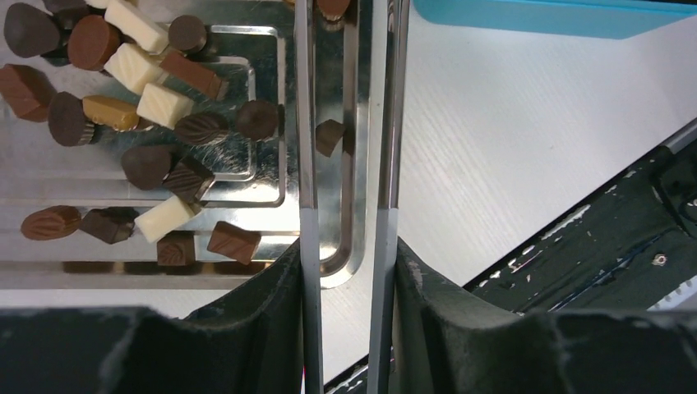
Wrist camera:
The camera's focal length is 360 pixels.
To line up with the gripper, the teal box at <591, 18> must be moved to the left in this image.
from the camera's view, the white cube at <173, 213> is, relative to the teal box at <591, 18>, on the left.
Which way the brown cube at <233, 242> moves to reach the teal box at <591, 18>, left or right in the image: right.
